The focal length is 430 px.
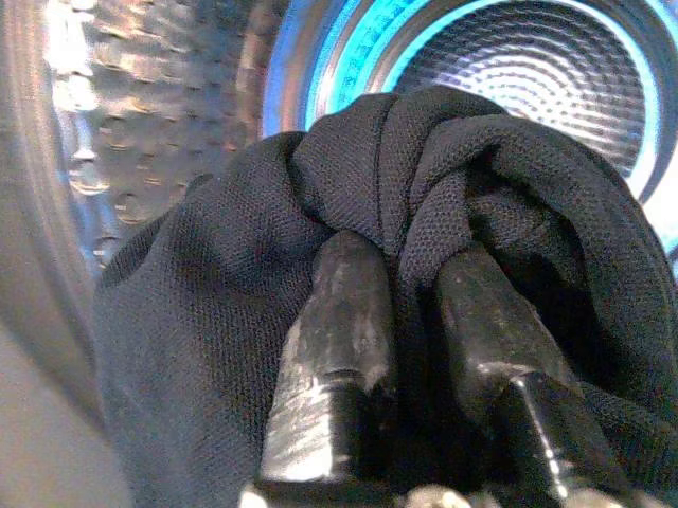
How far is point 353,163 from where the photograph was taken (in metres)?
0.086

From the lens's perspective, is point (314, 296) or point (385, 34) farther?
point (385, 34)

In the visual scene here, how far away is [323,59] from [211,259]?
0.492 metres

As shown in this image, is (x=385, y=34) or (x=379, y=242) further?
(x=385, y=34)

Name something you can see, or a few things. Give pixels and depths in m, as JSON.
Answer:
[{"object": "dark cloth", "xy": [224, 319], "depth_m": 0.080}, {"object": "washer drum", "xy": [139, 127], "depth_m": 0.345}]

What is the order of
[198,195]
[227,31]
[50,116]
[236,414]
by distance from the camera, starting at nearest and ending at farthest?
[236,414] → [198,195] → [50,116] → [227,31]

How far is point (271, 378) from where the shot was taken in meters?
0.074

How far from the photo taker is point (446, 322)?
2.51 inches

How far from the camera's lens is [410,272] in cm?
7.3

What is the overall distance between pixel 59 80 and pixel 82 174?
2.46 inches

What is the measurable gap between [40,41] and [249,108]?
0.239 metres

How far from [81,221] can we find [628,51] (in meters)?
0.529

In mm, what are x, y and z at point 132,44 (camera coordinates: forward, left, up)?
(333, 161, 160)

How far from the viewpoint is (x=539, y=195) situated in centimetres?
7.8

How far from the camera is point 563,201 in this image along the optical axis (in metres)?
0.074

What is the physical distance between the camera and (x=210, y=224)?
9.4cm

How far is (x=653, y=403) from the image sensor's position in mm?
78

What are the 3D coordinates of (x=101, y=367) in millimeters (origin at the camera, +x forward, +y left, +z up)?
(99, 55, -28)
